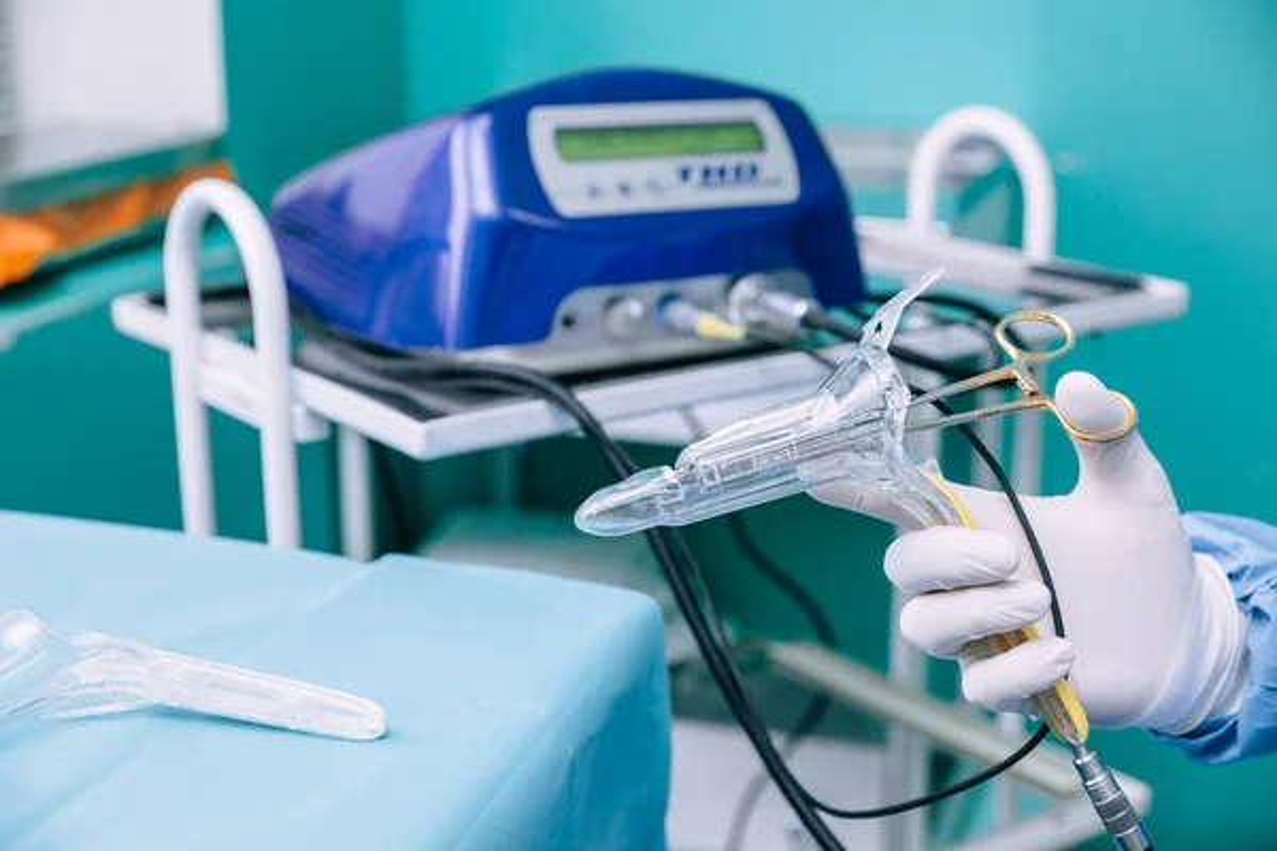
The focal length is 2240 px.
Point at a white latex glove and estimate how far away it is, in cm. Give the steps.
Pixel: (1099, 577)
Endpoints: (822, 488), (1244, 658)
Span in pixels = √((1244 − 822)² + (658 − 488)²) = 455 px
Real span ≈ 21.0 cm
Distance from the camera = focal length × real span / span in pixels = 2240 × 21.0 / 455 = 103.4 cm
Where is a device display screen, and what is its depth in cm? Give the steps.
Pixel: (656, 141)
Endpoints: (556, 143), (760, 137)
Span in pixels = √((760 − 556)² + (143 − 137)²) = 204 px
Real span ≈ 11.6 cm
Distance from the camera = focal length × real span / span in pixels = 2240 × 11.6 / 204 = 127.4 cm
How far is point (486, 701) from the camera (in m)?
0.90
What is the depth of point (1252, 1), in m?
1.68
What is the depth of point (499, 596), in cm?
98.3
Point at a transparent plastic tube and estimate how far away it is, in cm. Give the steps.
Pixel: (794, 452)
Endpoints: (577, 524), (909, 401)
Span in pixels = √((909 − 577)² + (524 − 401)²) = 354 px
Real span ≈ 14.3 cm
Distance from the camera = focal length × real span / span in pixels = 2240 × 14.3 / 354 = 90.5 cm
